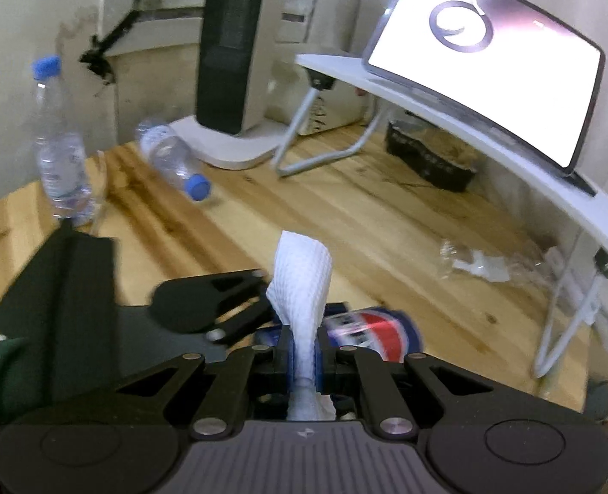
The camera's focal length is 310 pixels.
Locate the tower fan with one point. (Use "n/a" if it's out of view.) (x=233, y=57)
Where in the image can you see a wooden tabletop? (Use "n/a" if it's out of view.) (x=344, y=210)
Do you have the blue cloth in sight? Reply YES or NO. NO
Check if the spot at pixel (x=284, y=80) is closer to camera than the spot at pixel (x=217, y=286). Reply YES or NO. NO
